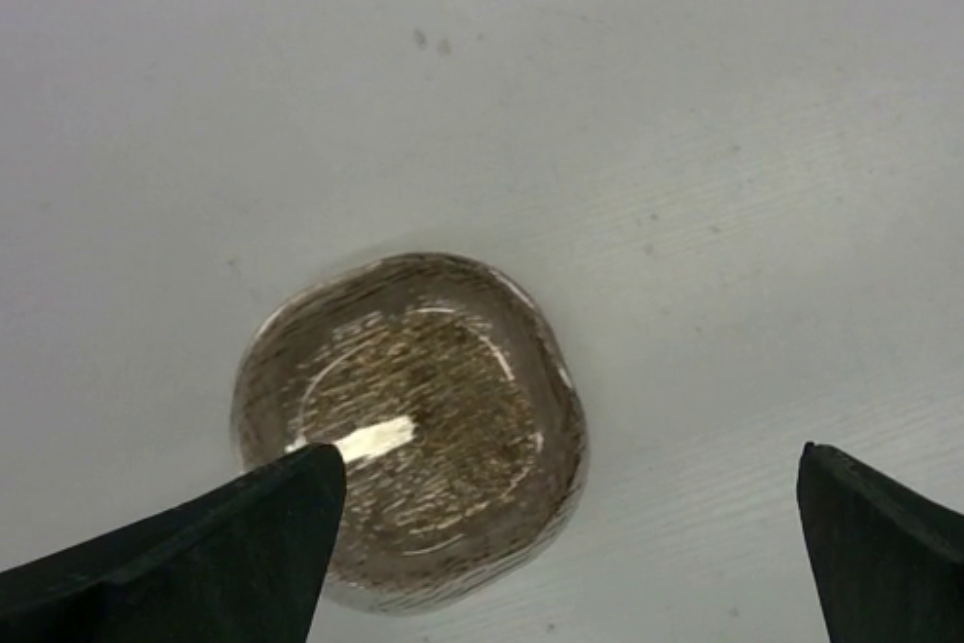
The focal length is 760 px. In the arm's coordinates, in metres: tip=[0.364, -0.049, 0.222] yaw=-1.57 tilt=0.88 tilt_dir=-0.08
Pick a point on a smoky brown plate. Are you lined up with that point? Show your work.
Smoky brown plate: pixel (411, 425)
Spot straight below the gripper: (544, 413)
Offset right in the image ≈ -0.062 m
Offset up in the image ≈ -0.006 m
Image right, in the arm's axes = (cos(yaw), sin(yaw)) = (cos(-1.57), sin(-1.57)) = (0.001, -1.000)
Image up, in the arm's axes = (-sin(yaw), cos(yaw)) = (1.000, 0.001)
Move = offset right * image right + offset up * image up = -0.062 * (0.001, -1.000) + (-0.006) * (1.000, 0.001) = (-0.006, 0.062) m
New position = tip + move = (0.364, -0.049) + (-0.006, 0.062) = (0.358, 0.013) m
Distance to move = sqrt((-0.006)^2 + 0.062^2) = 0.062 m
Lined up (within 0.02 m)? 0.062 >= 0.02, so no
